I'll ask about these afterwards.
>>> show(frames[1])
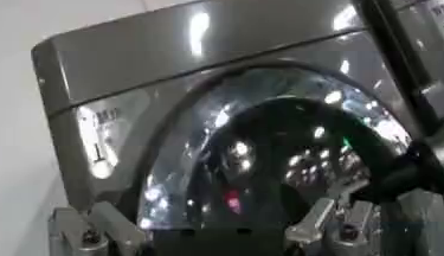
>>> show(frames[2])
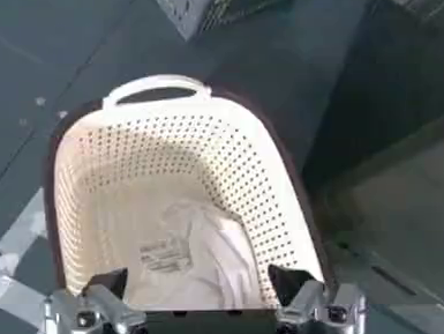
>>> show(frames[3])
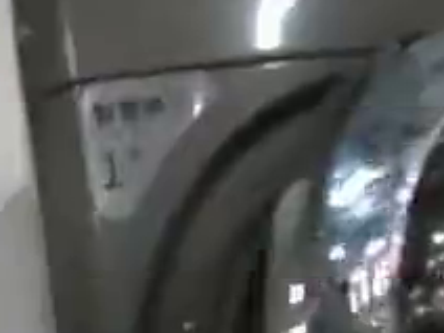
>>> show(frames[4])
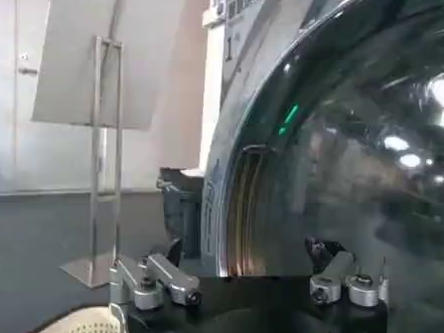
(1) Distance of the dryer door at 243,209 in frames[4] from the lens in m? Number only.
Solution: 0.403
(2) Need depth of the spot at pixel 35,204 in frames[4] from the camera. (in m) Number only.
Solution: 2.704
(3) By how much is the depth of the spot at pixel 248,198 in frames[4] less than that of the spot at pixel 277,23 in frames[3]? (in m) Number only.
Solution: 0.298
